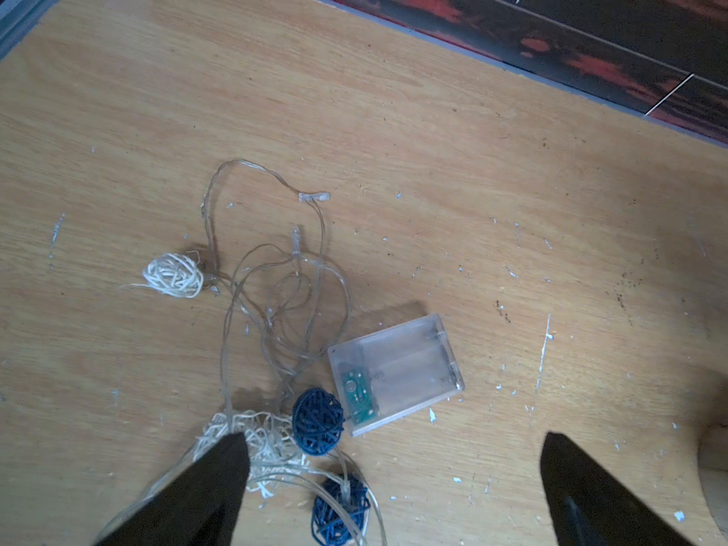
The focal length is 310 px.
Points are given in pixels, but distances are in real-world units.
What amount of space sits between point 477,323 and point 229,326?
176 millimetres

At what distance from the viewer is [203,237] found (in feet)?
0.73

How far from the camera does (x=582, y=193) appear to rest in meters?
0.29

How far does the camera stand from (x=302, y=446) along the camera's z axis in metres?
0.16

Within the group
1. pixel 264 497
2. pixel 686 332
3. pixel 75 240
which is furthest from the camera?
pixel 686 332

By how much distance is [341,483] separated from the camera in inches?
6.93

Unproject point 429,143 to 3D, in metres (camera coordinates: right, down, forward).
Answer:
(0.062, -0.114, 0.284)

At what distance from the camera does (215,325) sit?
0.20m

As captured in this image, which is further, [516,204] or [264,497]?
[516,204]

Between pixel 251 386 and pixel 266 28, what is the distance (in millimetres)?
307

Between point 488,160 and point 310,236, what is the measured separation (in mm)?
185

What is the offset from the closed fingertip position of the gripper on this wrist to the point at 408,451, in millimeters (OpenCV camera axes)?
(21, 56, 99)

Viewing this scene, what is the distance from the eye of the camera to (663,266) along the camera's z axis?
273 millimetres

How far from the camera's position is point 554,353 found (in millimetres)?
228

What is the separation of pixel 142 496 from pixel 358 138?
0.27 meters

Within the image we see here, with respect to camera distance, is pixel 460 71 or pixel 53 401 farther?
pixel 460 71

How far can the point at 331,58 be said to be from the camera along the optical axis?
0.30 meters

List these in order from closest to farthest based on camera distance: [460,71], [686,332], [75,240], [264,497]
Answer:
[264,497]
[75,240]
[686,332]
[460,71]

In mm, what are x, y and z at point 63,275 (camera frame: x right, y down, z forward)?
(-184, 1, 202)

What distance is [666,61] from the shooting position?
31.7 cm

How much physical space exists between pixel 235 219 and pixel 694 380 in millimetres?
391

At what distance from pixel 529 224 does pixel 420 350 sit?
158mm

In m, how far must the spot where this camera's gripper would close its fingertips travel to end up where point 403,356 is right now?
0.11

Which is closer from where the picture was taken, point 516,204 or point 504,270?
point 504,270

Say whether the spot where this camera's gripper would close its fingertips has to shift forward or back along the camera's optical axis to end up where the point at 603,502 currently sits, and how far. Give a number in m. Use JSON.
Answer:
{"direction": "back", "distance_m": 0.031}

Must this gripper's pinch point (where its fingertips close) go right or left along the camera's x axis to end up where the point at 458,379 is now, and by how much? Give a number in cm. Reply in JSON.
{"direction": "right", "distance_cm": 5.7}

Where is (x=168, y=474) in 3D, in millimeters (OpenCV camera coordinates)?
(-106, 103, 174)
